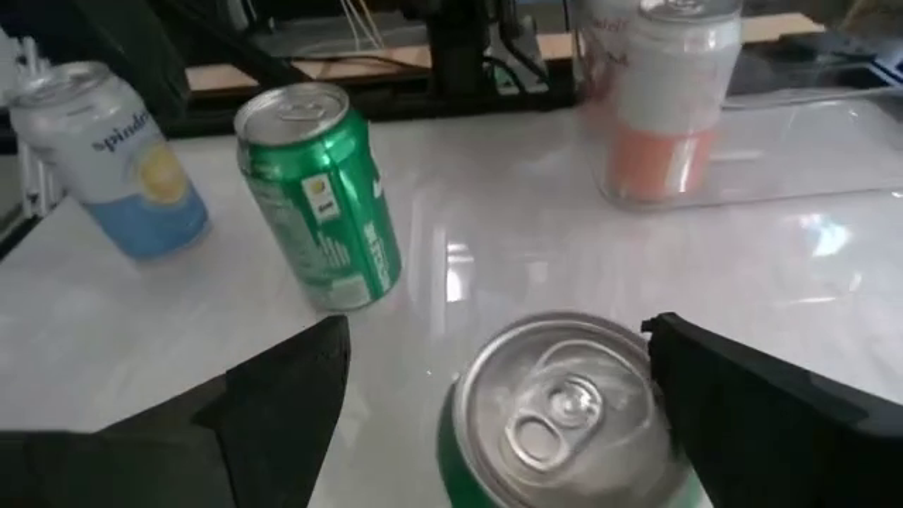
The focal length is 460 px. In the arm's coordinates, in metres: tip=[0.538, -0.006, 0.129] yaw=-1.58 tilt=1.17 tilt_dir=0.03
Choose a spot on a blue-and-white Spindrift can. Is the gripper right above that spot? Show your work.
Blue-and-white Spindrift can: pixel (114, 160)
Where the gripper would land: (505, 350)
Error right in the picture ≈ -0.236 m
Error up in the picture ≈ 0.183 m
Picture right, in the arm's axes = (cos(yaw), sin(yaw)) = (cos(-1.58), sin(-1.58)) = (-0.009, -1.000)
Picture up, in the arm's axes = (-sin(yaw), cos(yaw)) = (1.000, -0.009)
Move = error right × picture right + error up × picture up = -0.236 × (-0.009, -1.000) + 0.183 × (1.000, -0.009) = (0.185, 0.234) m
New position = tip + move = (0.538, -0.006) + (0.185, 0.234) = (0.723, 0.228) m
Length of the move = √(0.185² + 0.234²) = 0.298 m
Lined up (within 0.02 m)? 0.298 ≥ 0.02, so no
